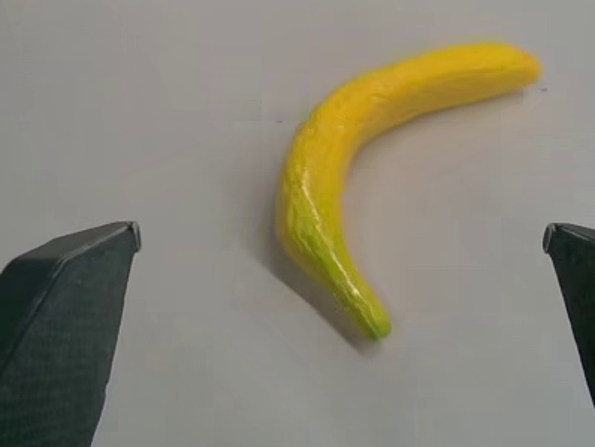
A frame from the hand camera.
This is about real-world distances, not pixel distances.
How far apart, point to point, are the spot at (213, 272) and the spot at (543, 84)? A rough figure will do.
0.18 m.
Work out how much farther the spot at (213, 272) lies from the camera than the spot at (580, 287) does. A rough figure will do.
0.13 m.
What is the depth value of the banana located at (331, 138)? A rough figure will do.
0.22 m.
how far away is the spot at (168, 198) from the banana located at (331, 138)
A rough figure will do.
0.07 m.
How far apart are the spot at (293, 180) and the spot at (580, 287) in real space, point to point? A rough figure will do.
0.13 m.
